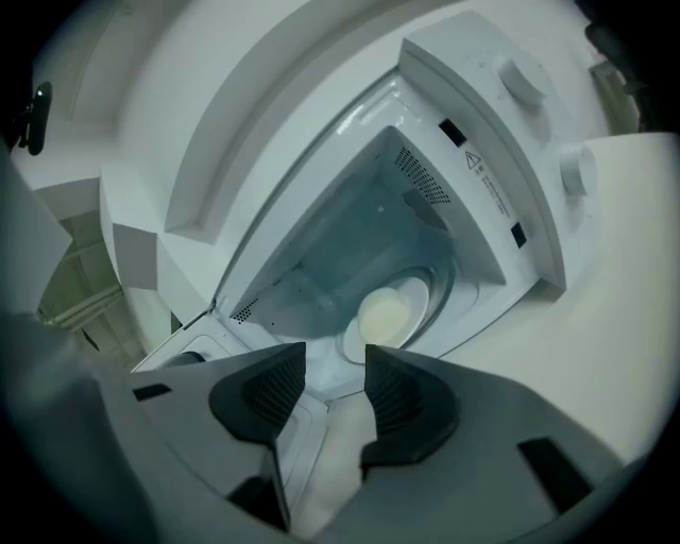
- Is pixel (355, 305) nearer the camera than pixel (436, 143) is? Format: JSON
- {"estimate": false}
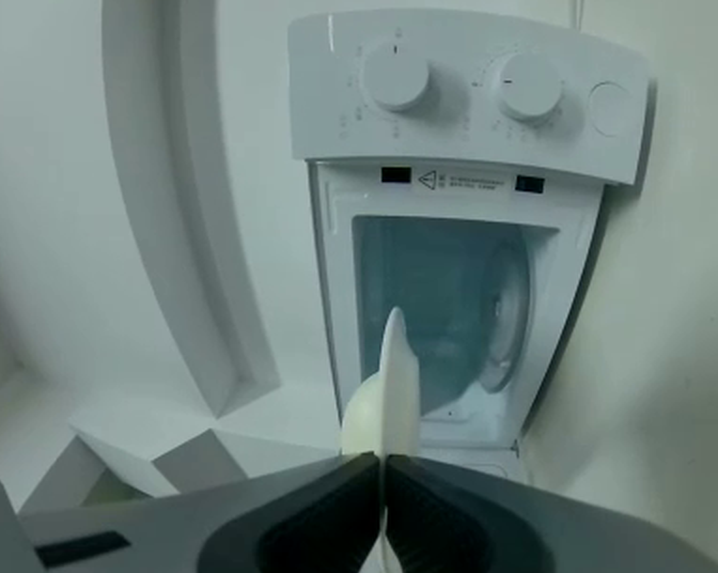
- Is pixel (185, 510) nearer the camera than pixel (577, 459) is? Format: JSON
- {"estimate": true}
